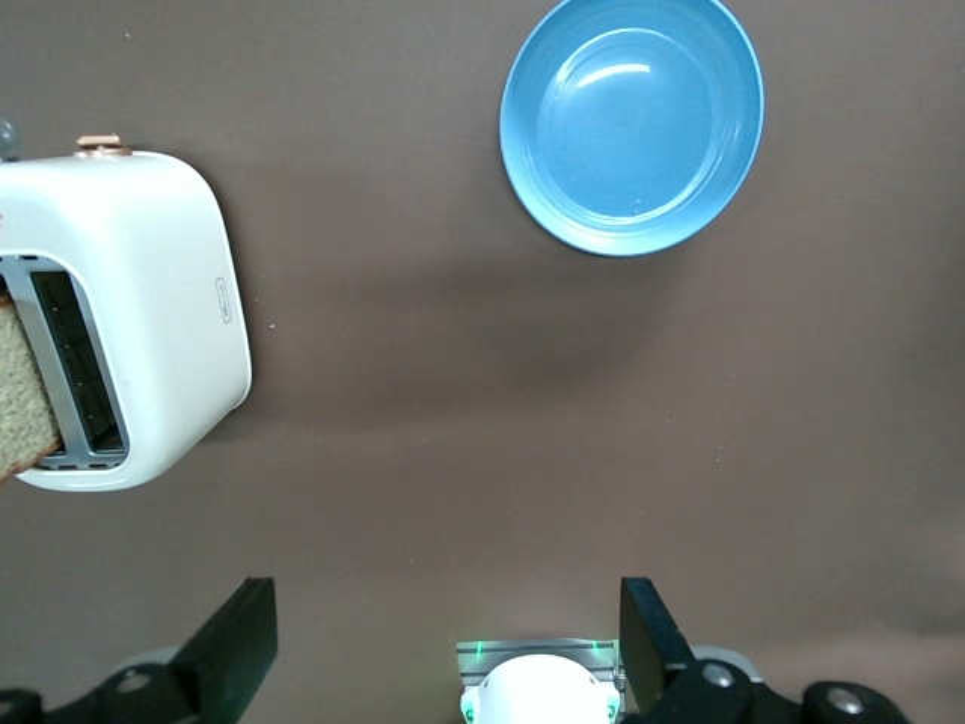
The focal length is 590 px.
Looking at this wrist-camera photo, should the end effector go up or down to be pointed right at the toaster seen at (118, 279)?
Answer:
up
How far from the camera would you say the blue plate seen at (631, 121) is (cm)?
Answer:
45.7
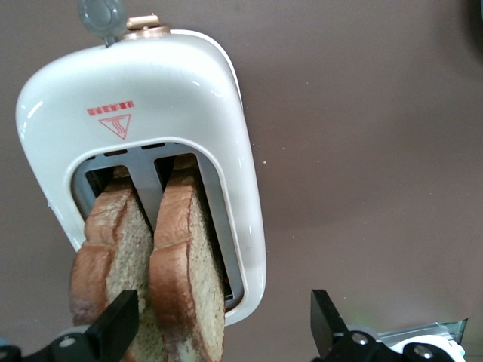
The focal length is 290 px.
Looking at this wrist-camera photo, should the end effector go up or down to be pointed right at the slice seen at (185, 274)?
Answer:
up
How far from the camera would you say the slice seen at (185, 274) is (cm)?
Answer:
13.4
